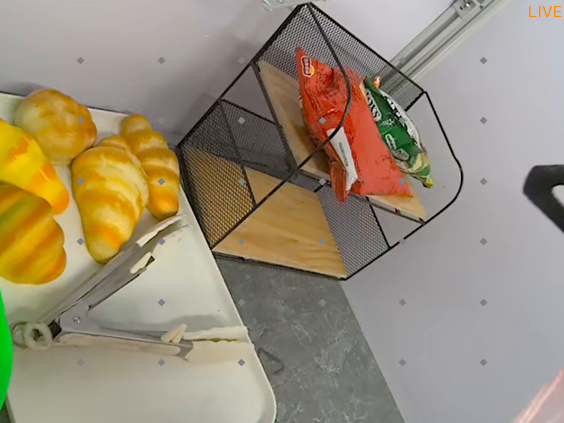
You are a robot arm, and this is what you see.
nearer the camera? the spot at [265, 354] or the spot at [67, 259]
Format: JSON {"result": "spot at [67, 259]"}
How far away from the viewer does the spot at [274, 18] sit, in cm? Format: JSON {"result_cm": 66.5}
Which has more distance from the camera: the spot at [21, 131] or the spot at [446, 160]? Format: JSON {"result": "spot at [446, 160]"}
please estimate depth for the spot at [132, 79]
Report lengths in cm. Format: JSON {"result_cm": 62.8}
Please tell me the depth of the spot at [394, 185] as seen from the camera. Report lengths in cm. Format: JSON {"result_cm": 65.1}
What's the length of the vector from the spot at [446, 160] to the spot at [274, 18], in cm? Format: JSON {"result_cm": 33.2}
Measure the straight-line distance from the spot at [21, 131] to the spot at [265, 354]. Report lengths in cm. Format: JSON {"result_cm": 34.2}
